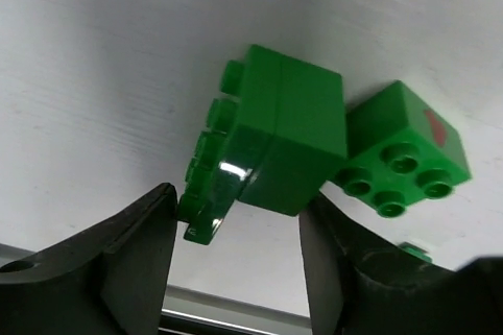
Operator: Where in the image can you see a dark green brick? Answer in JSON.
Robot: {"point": [285, 138]}
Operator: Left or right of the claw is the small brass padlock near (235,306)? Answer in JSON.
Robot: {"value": null}
